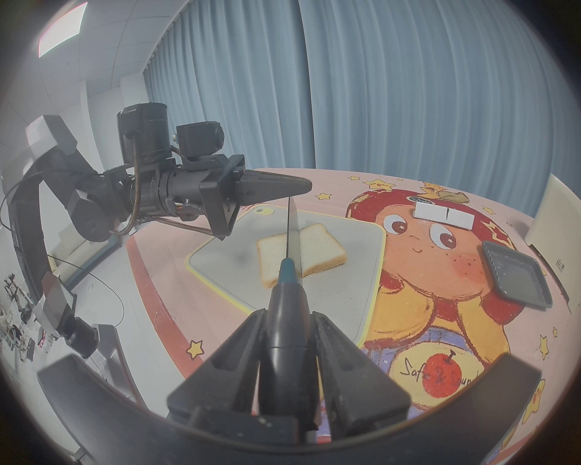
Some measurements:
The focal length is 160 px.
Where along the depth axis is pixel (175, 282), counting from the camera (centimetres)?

18.5

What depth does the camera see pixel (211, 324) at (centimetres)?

13.6

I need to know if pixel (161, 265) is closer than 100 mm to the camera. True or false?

false

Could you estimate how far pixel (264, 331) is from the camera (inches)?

2.8

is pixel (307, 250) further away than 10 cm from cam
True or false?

true

